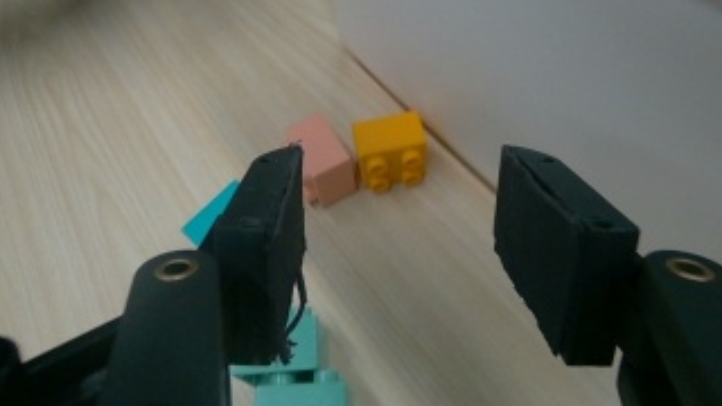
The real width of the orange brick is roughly 1.2 inches.
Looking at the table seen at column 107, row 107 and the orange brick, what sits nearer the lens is the orange brick.
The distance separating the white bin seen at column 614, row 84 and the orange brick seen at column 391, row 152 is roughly 4.2 inches.
